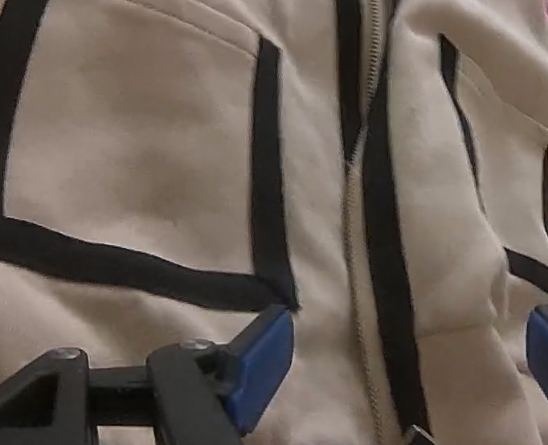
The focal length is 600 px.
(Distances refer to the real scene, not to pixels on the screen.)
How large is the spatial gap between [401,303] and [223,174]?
0.079 m

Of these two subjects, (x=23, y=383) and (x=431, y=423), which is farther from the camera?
(x=431, y=423)

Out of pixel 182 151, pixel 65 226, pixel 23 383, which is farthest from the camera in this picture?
pixel 182 151

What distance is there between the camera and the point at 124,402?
0.097m

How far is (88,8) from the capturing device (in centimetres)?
20.1

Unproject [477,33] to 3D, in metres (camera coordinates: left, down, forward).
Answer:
(-0.114, -0.109, 0.319)

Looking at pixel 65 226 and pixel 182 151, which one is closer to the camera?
pixel 65 226

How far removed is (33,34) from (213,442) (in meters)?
0.156

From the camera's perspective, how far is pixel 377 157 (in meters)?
0.246

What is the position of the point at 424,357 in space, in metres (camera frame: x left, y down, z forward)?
(-0.054, 0.050, 0.212)

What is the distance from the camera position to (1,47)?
0.571 ft

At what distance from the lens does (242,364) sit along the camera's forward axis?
0.342 feet

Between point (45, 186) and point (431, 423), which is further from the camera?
point (431, 423)

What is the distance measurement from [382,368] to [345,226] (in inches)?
2.30

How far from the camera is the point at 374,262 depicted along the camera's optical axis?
0.738ft

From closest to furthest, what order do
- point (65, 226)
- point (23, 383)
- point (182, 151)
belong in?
point (23, 383) < point (65, 226) < point (182, 151)

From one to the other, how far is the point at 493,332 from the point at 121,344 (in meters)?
0.134

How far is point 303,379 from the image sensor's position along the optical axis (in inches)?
7.45

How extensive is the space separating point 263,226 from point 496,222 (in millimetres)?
142

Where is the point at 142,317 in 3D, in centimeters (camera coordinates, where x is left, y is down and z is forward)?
(3.8, 2.7, 16.9)

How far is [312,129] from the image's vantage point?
0.818 ft

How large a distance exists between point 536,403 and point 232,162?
17.1 cm

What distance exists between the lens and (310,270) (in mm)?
215
